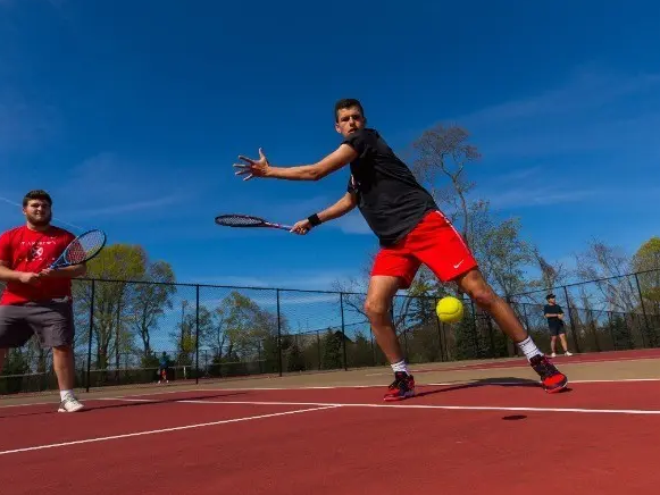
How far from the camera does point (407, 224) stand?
3.62 meters

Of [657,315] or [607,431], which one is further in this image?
[657,315]

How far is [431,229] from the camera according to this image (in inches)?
140

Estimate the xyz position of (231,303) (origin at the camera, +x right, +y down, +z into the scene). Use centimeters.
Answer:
(-540, 308, 2794)

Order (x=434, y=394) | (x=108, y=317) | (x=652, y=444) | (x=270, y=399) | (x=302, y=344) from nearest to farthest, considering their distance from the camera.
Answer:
(x=652, y=444), (x=434, y=394), (x=270, y=399), (x=108, y=317), (x=302, y=344)

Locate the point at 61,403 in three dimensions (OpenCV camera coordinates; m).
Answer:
(-2.39, 1.40, 4.63)

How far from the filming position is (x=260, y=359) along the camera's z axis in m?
22.9

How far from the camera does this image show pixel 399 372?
3.74m

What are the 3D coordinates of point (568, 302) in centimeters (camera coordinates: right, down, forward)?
(1110, 256, 2308)

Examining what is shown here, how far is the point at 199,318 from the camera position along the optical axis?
1471 centimetres

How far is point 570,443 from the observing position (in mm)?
1657

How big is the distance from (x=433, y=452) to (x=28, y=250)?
168 inches

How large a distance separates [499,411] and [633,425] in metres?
0.71

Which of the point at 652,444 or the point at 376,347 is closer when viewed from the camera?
the point at 652,444

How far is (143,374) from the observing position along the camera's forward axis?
2129 cm

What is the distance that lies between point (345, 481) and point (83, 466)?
1.13 metres

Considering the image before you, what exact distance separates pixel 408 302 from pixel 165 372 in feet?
39.2

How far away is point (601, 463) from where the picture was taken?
1.37 metres

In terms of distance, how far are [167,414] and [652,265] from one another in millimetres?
42468

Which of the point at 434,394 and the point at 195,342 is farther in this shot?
the point at 195,342

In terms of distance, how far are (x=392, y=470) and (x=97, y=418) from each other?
311cm

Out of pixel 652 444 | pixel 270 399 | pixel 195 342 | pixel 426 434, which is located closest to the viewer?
pixel 652 444

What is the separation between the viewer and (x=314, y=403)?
374 cm
